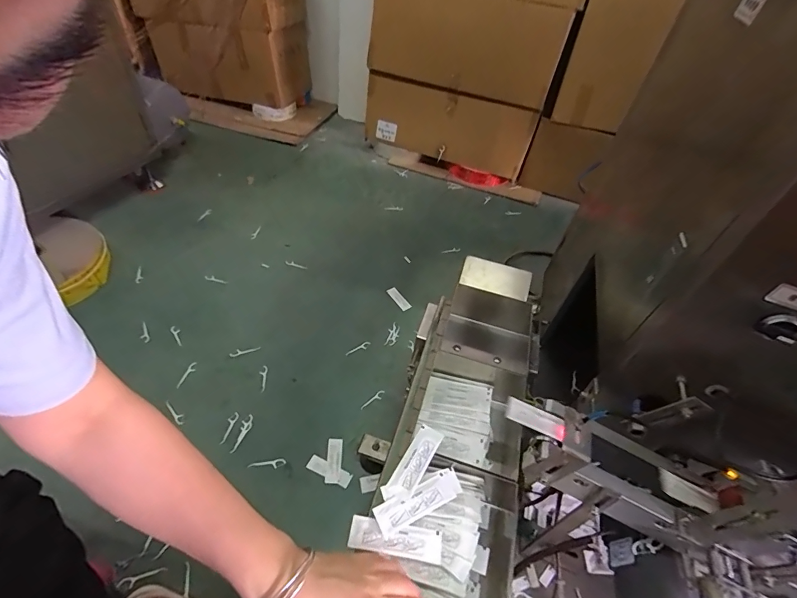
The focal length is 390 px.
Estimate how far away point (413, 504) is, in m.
0.420
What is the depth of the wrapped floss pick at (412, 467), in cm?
45.1
